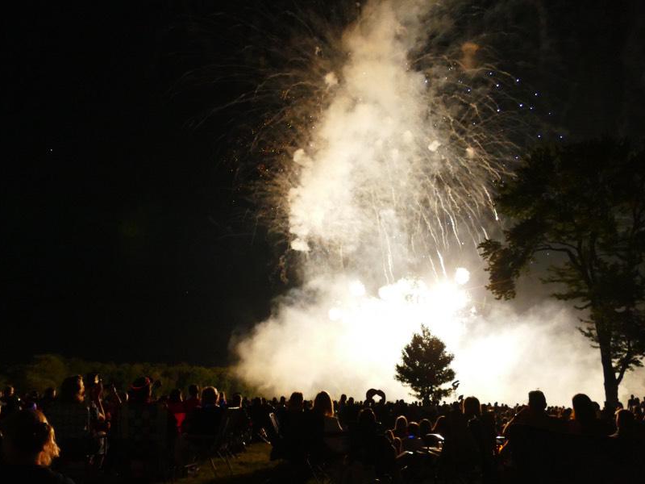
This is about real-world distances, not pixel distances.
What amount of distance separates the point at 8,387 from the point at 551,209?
17.8 m

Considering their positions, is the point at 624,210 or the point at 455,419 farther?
the point at 624,210

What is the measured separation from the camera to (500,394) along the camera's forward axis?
185 feet

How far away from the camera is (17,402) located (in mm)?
8116

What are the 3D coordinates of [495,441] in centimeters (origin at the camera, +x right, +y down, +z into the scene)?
(266, 308, 719)

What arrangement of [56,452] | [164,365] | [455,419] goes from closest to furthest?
[56,452] → [455,419] → [164,365]

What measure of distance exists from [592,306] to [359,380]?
137ft

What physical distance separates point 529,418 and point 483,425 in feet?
2.06

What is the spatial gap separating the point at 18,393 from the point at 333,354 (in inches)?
1384

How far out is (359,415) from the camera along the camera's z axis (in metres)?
5.91

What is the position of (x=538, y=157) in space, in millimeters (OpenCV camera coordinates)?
(8504, -3305, 18358)

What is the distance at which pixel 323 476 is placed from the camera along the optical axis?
885 centimetres

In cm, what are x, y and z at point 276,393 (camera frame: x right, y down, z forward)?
(-515, 1679, 5158)

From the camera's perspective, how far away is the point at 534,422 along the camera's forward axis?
6.13 metres

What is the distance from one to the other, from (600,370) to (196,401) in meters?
59.3

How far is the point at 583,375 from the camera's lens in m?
55.2

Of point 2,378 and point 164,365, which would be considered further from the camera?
point 164,365

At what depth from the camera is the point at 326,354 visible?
55.7 meters

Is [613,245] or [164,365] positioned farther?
[164,365]

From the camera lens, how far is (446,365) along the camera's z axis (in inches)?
1517

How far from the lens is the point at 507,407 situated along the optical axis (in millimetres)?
23095

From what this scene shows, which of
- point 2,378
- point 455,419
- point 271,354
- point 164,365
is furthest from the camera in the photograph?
point 271,354

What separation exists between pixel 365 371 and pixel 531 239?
134ft
